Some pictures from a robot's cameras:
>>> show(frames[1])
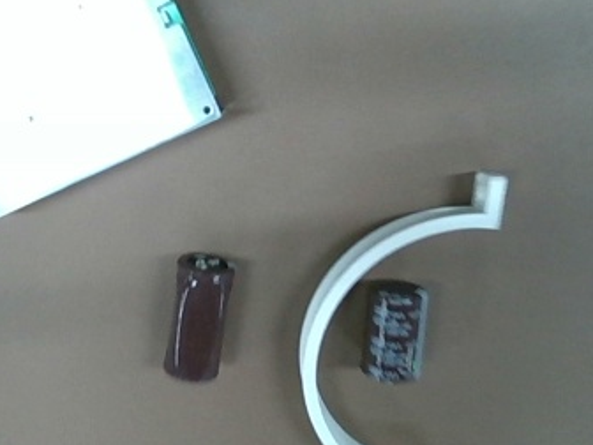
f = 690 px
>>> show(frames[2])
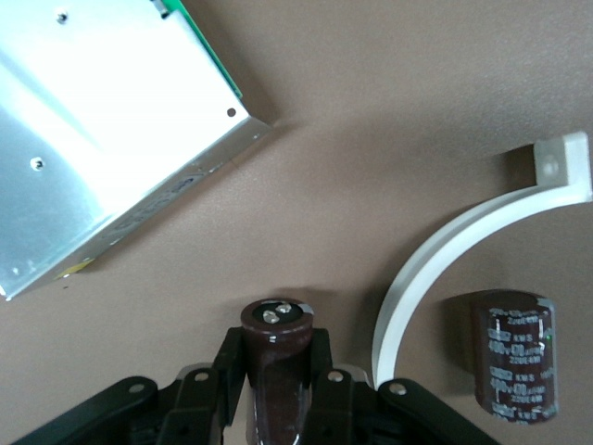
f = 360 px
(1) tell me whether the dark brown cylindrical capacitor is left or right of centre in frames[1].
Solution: left
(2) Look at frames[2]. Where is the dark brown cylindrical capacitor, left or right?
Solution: right
